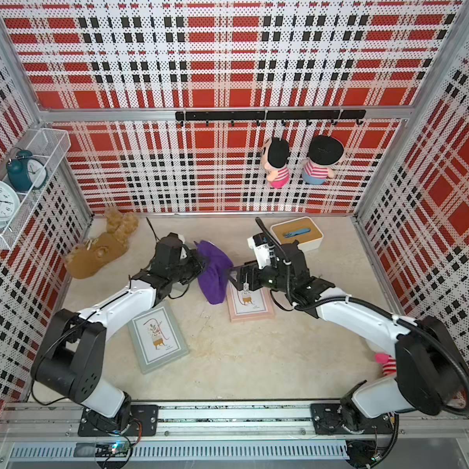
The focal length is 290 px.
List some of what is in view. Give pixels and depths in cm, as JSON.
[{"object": "teal alarm clock", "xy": [27, 173], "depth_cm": 72.1}, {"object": "brown plush toy", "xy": [87, 258], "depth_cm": 98.1}, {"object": "white wire shelf basket", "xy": [50, 146], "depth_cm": 92.1}, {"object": "doll with pink clothes", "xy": [275, 157], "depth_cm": 99.3}, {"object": "doll with blue clothes", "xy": [325, 151], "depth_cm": 94.0}, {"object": "black hook rail", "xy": [358, 115], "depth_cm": 90.0}]
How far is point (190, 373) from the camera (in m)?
0.834
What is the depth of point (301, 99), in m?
0.901
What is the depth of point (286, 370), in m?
0.834
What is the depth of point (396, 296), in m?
1.043
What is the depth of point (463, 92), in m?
0.761
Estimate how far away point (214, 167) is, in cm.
111.2
